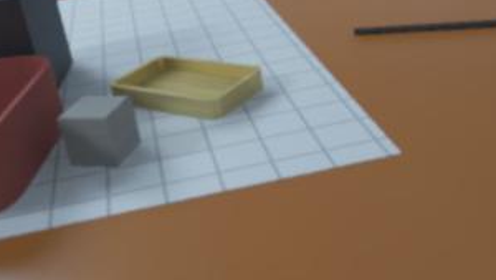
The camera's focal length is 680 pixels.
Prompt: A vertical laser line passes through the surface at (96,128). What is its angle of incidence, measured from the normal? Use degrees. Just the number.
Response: 89

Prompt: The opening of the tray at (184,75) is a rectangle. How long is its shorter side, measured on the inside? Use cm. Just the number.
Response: 4.2

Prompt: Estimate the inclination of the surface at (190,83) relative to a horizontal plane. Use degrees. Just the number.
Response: 0

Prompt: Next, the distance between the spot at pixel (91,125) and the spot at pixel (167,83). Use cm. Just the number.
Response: 9.5

